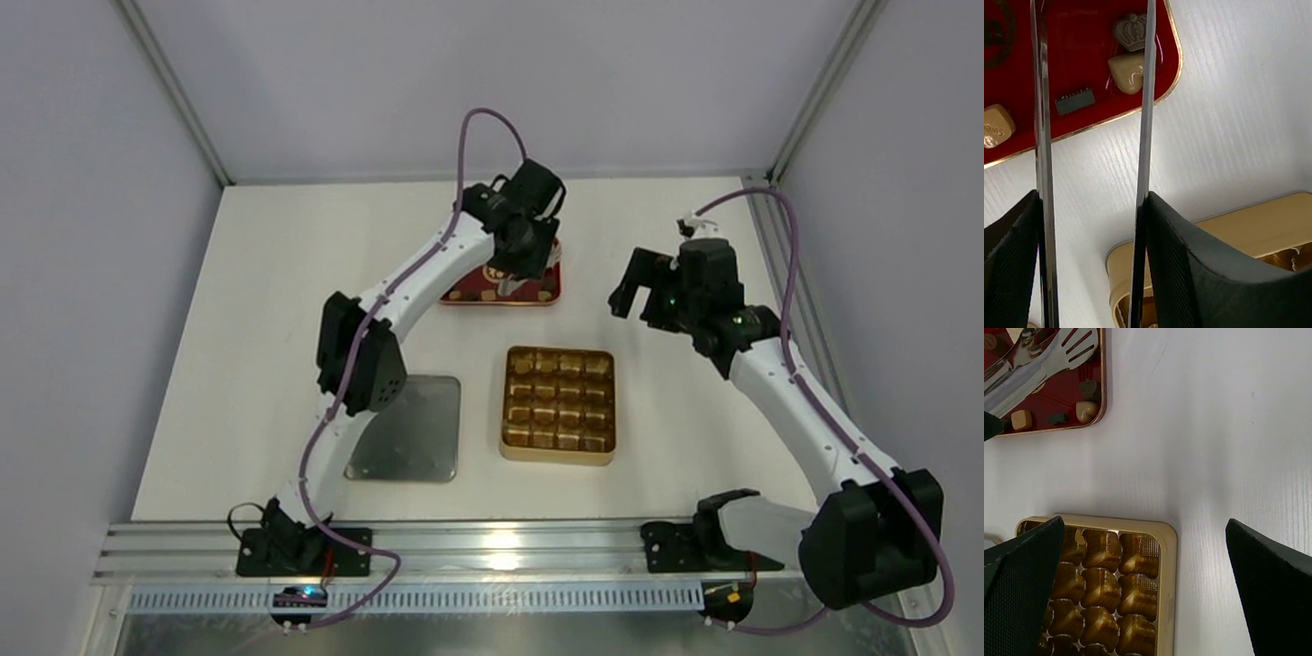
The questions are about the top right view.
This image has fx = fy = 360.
Would you need to slide right to line up with the chocolates seen at (990,126)? Return a boolean. -> False
